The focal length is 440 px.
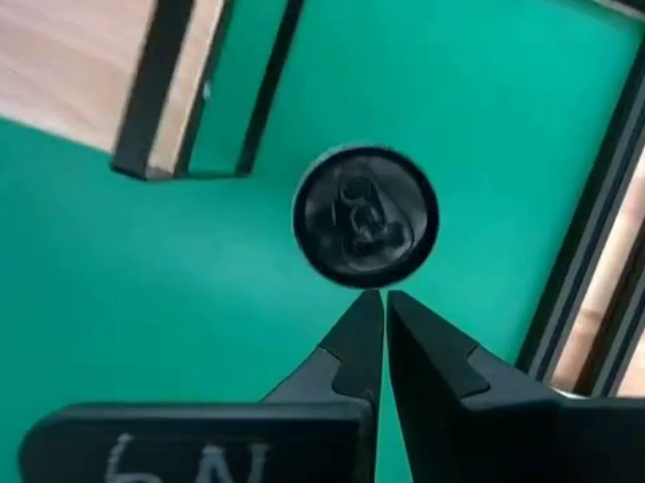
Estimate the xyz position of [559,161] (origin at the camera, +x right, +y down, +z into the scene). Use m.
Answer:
(0.180, -0.061, 0.318)

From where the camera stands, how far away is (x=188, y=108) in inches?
6.75

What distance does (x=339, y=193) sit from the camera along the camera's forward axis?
0.547 feet

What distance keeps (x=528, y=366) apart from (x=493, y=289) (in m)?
0.067

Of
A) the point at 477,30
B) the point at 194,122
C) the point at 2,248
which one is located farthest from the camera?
the point at 2,248

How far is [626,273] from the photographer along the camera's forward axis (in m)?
0.324

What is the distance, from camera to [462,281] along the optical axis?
0.332 meters

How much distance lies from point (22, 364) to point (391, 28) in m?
0.375

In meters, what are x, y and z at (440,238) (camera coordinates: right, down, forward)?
(0.090, -0.003, 0.328)

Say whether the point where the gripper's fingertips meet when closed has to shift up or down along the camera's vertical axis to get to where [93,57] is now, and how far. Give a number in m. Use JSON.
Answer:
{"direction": "up", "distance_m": 0.089}

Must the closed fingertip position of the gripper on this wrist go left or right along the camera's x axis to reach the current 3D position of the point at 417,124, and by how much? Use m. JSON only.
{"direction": "right", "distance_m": 0.053}

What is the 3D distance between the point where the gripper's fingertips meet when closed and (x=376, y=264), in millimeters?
63

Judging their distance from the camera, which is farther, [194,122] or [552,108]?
[552,108]

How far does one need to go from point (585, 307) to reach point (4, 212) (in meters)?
0.445

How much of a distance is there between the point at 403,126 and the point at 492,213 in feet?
0.311

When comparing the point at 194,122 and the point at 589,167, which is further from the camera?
the point at 589,167

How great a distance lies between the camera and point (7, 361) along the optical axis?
0.347 metres

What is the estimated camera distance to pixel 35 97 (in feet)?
0.577

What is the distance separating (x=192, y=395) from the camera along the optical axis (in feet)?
1.147

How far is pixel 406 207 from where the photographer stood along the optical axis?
16.8cm

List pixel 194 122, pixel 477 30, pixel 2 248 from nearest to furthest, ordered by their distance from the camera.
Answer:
pixel 194 122
pixel 477 30
pixel 2 248

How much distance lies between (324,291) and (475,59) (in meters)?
0.205

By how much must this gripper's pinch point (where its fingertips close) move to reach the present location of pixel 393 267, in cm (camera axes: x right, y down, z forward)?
(1.1, -0.7, 6.3)

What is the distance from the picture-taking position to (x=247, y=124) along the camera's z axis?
0.318 meters

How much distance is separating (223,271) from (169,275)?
41mm

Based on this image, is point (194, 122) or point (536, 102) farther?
point (536, 102)

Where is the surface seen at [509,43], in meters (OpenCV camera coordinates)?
(0.137, -0.145, 0.306)
